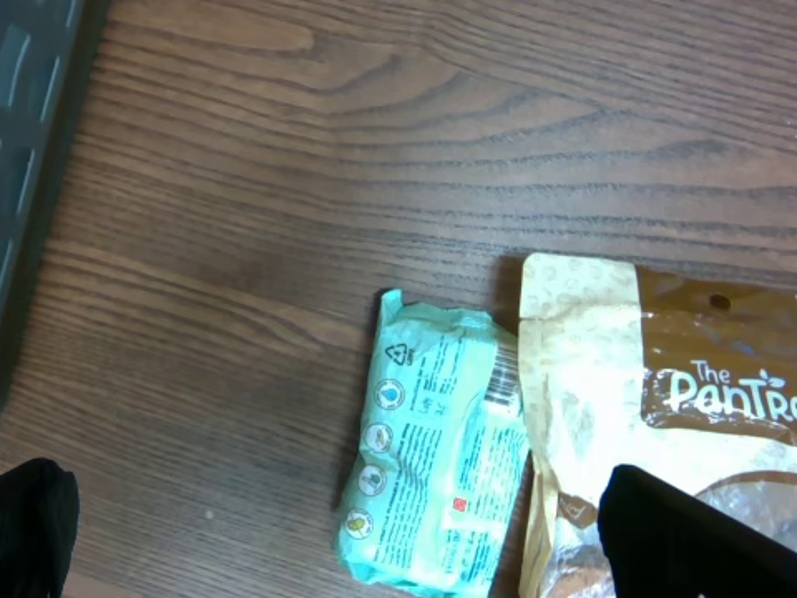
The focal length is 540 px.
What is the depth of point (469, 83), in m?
0.240
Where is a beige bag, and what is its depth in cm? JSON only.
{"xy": [691, 374], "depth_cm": 19.7}
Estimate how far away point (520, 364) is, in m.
0.224
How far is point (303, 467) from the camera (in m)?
0.258
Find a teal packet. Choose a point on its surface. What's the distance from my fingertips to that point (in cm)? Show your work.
Where the fingertips would meet: at (325, 491), depth ≈ 9.5 cm
Teal packet: at (434, 484), depth ≈ 22.6 cm
Ahead = object depth − fingertip depth = 22.6 − 9.5 = 13.1 cm
Right of the fingertips ≈ 4.4 cm
Down from the fingertips ≈ 4.3 cm
Distance = √(ahead² + right² + down²) = √(13.1² + 4.4² + 4.3²) = 14.5 cm
